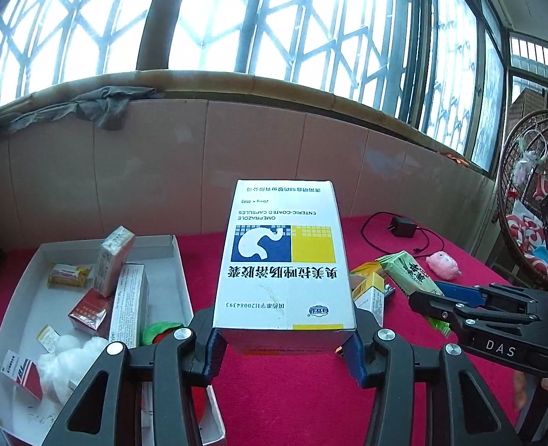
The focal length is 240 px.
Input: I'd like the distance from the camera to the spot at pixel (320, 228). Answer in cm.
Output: 10.1 centimetres
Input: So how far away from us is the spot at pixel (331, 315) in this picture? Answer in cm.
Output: 7.6 centimetres
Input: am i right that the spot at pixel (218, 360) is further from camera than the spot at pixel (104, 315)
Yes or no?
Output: no
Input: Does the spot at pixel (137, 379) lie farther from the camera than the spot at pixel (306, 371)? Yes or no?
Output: no
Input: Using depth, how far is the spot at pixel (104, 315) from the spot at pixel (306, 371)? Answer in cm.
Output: 23.6 centimetres
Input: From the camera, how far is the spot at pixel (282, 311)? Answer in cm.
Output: 7.7 centimetres
